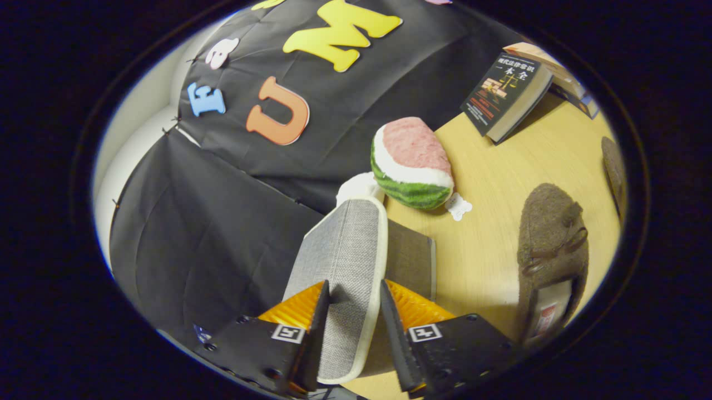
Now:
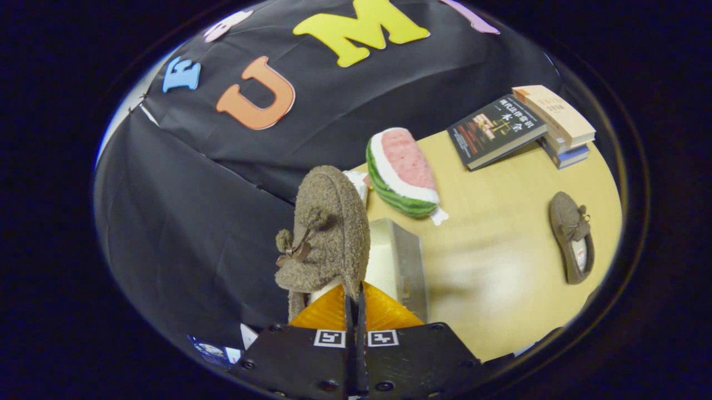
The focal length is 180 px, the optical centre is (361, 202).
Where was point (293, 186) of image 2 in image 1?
[328, 199]
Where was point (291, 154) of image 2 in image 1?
[321, 165]
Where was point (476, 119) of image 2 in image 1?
[484, 85]
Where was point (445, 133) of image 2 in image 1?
[462, 113]
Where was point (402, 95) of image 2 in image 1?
[408, 86]
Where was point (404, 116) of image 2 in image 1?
[420, 108]
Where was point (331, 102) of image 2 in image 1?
[343, 108]
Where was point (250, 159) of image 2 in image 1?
[286, 174]
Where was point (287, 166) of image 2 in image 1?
[319, 178]
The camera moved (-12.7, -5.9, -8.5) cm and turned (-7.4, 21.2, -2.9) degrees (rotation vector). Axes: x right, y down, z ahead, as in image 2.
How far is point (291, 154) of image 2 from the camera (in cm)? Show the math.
In image 1: (321, 165)
Lens distortion: too large to triangulate
Estimated depth ≈ 72.6 cm
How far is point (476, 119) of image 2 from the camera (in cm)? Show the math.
In image 1: (484, 85)
Lens distortion: too large to triangulate
Estimated depth ≈ 37.1 cm
